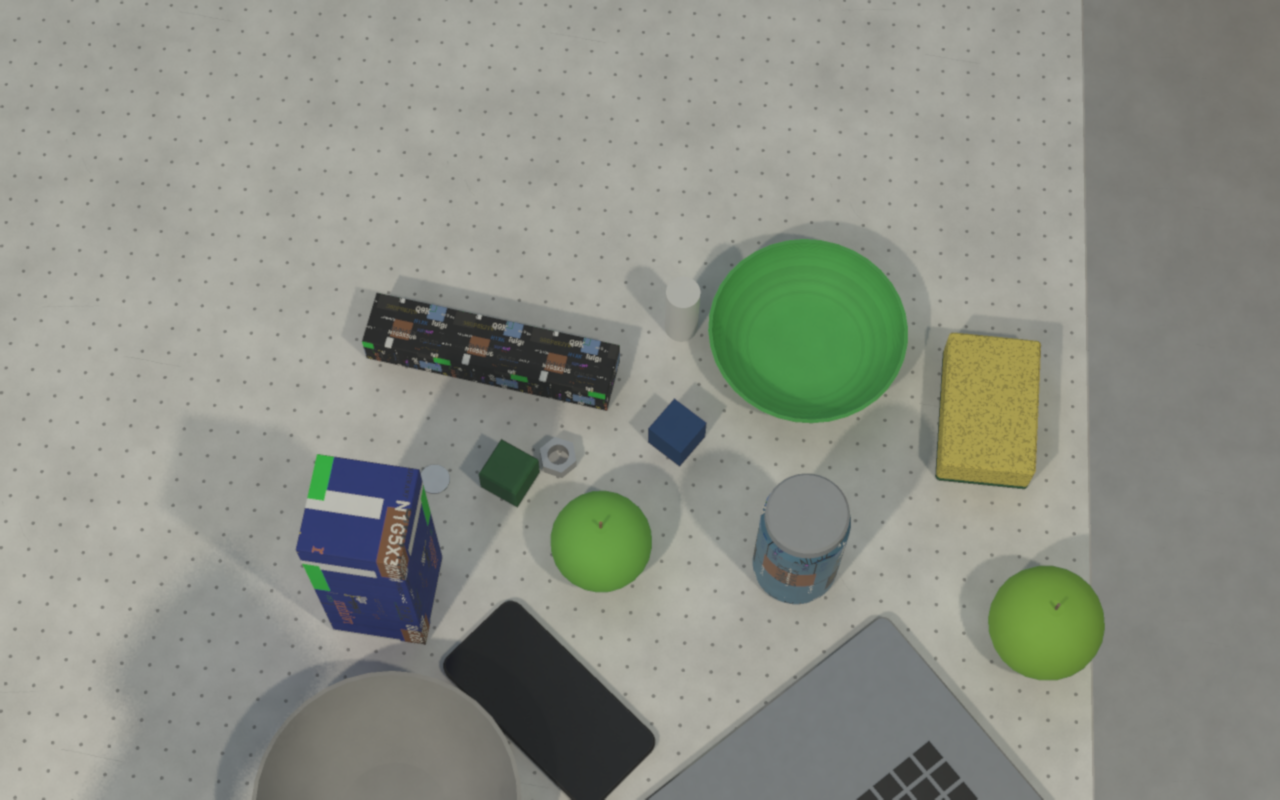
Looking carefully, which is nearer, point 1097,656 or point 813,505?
point 813,505

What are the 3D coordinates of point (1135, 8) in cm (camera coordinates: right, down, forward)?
(58.8, -46.4, 258.1)

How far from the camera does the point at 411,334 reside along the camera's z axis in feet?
5.495

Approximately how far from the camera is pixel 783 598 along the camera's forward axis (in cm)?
162.1

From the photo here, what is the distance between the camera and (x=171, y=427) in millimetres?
1684

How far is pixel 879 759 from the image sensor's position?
1582 millimetres

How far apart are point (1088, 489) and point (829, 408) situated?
0.683 ft

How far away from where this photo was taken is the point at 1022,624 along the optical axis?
5.113 ft

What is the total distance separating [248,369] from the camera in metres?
1.702

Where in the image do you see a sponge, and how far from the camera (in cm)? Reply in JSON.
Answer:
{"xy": [988, 411], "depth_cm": 165.3}

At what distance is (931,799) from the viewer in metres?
1.571

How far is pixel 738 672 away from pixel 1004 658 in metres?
0.196

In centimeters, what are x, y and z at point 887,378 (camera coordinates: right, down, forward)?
(19.0, -1.7, 167.2)

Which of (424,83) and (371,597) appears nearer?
(371,597)

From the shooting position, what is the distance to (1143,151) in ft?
8.240

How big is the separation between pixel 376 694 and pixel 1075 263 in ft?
2.133

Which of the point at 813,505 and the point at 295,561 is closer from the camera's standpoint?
the point at 813,505

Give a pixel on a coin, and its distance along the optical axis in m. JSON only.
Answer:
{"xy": [435, 479], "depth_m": 1.668}

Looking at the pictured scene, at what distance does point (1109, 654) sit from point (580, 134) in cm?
89.4
